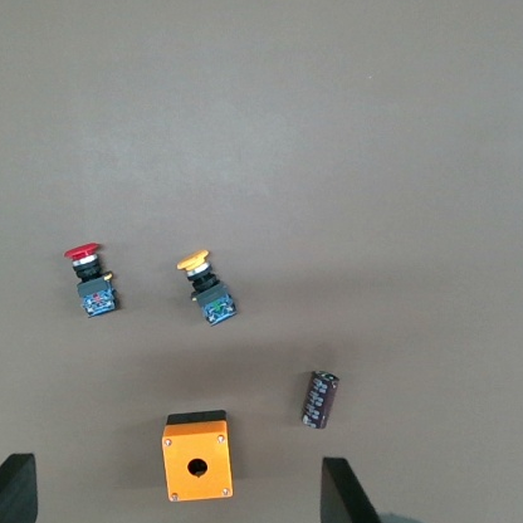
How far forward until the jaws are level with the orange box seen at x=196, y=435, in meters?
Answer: Roughly 0.353 m.
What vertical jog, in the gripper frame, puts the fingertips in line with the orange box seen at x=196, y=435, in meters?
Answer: Down: 0.138 m.
